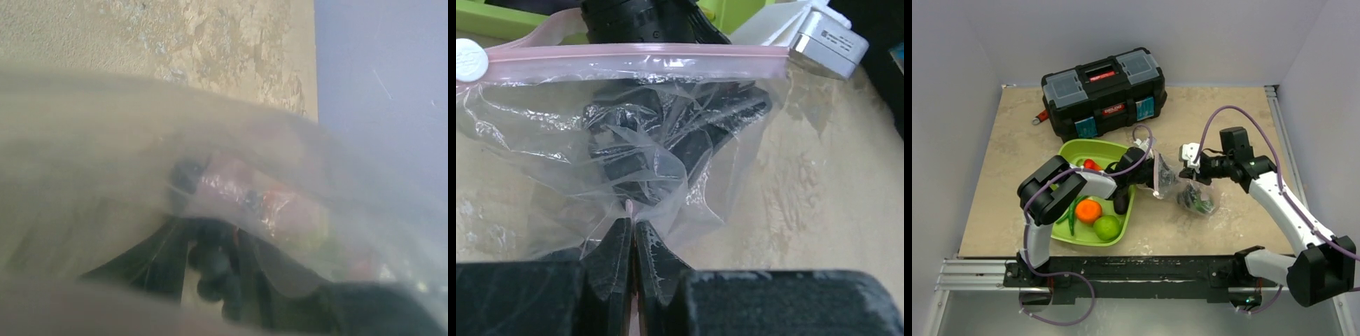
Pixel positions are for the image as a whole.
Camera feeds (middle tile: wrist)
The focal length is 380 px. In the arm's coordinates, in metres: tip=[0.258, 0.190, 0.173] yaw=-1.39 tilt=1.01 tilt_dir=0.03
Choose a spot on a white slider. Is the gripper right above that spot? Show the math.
White slider: pixel (465, 58)
Where the gripper would land: (585, 229)
Error right in the picture ≈ -0.068 m
Error up in the picture ≈ 0.062 m
Picture right, in the arm's axes = (cos(yaw), sin(yaw)) = (cos(-1.39), sin(-1.39)) = (0.180, -0.984)
Picture up, in the arm's axes = (-sin(yaw), cos(yaw)) = (0.984, 0.180)
Move = error right × picture right + error up × picture up = -0.068 × (0.180, -0.984) + 0.062 × (0.984, 0.180) = (0.049, 0.078) m
Goal = tip + move = (0.258, 0.190) + (0.049, 0.078) = (0.307, 0.268) m
Length of the move = √(0.049² + 0.078²) = 0.092 m
Lined up (within 0.02 m)? 0.092 ≥ 0.02, so no
